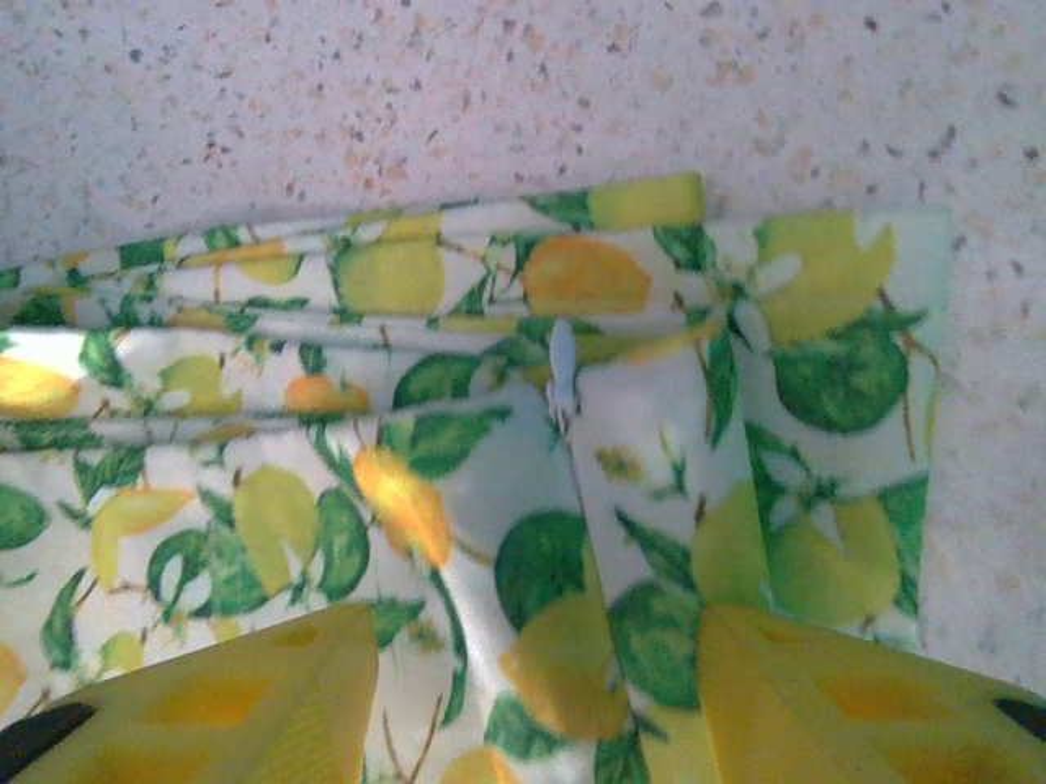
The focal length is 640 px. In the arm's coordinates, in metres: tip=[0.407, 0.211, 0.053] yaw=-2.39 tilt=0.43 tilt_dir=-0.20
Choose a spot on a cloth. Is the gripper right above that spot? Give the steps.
Cloth: at (267, 423)
Where the gripper would land: (538, 629)
Offset right in the image ~ -0.061 m
Offset up in the image ~ 0.026 m
Image right, in the arm's axes = (cos(yaw), sin(yaw)) = (cos(-2.39), sin(-2.39)) = (-0.731, -0.683)
Image up, in the arm's axes = (-sin(yaw), cos(yaw)) = (0.683, -0.731)
Move = offset right * image right + offset up * image up = -0.061 * (-0.731, -0.683) + 0.026 * (0.683, -0.731) = (0.062, 0.023) m
Goal = tip + move = (0.407, 0.211) + (0.062, 0.023) = (0.469, 0.234) m
Length of the move = sqrt(0.062**2 + 0.023**2) = 0.066 m
Lined up (within 0.02 m)? 0.066 >= 0.02, so no
